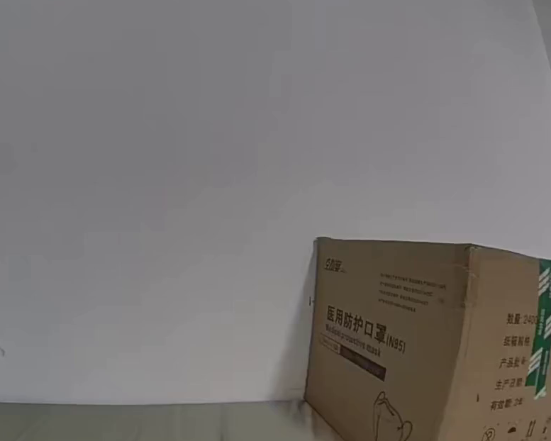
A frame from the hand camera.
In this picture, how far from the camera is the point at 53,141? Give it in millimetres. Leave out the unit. 972
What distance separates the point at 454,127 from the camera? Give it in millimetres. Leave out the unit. 1427
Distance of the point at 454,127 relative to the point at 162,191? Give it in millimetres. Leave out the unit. 1066
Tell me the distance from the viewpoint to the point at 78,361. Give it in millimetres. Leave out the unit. 955
